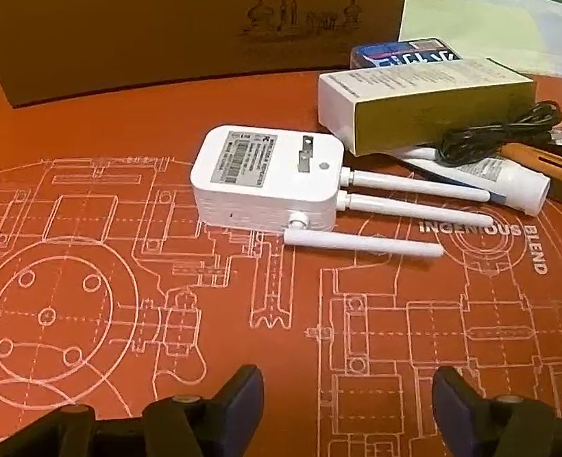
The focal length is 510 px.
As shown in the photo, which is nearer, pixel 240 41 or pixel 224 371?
pixel 224 371

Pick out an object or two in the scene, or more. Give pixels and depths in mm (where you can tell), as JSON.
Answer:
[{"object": "open brown box", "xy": [193, 15], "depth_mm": 357}, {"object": "blue box", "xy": [409, 53], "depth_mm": 371}, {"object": "white router", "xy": [265, 175], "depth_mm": 292}, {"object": "black cable", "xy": [502, 131]}, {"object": "gold-and-white box", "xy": [423, 103], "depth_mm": 298}, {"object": "orange printed mat", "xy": [57, 295], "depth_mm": 286}]

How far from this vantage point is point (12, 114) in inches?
15.71

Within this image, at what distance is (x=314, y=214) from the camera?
0.288 m

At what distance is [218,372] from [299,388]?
4.2cm

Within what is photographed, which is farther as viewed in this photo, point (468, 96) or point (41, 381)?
point (468, 96)

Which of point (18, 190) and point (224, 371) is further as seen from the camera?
point (18, 190)

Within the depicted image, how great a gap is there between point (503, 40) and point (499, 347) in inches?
12.74

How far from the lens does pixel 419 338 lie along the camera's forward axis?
26.0cm

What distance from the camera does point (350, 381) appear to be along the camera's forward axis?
247 mm

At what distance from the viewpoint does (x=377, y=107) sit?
0.953 ft

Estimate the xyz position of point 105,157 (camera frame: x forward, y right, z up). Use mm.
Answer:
(357, -129, 52)

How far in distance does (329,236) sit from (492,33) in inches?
12.31

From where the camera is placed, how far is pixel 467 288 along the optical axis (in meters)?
0.277

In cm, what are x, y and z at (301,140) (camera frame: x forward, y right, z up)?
(30.7, 1.2, 5.3)

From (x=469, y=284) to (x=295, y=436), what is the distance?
131 millimetres

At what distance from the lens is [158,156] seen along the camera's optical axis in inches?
13.92

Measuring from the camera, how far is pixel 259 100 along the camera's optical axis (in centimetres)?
38.8
